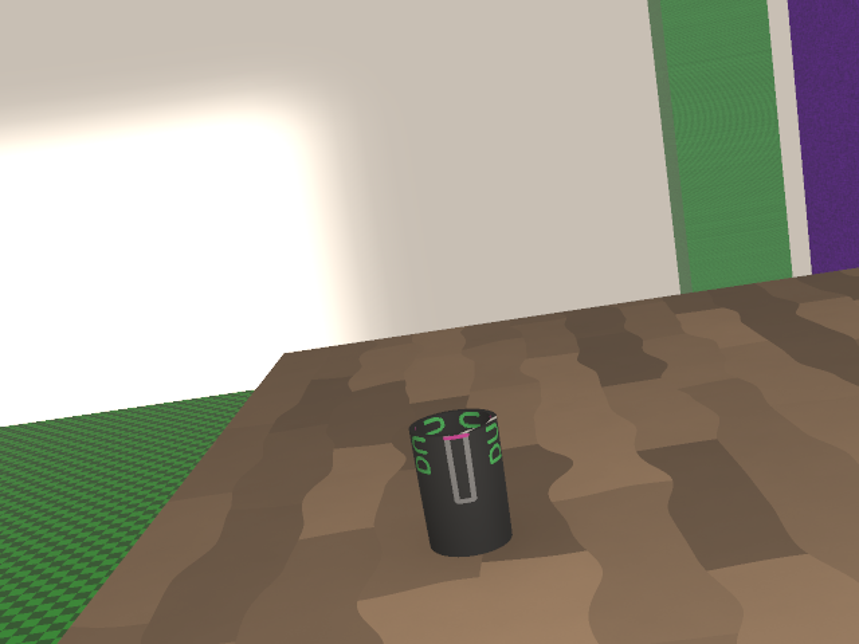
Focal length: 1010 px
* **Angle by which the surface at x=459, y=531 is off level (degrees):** 89
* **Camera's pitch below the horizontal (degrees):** 10
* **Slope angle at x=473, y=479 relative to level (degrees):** 89
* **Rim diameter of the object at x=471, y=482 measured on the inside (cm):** 2.9
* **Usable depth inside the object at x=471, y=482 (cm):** 4.3
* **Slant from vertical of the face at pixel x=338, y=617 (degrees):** 90
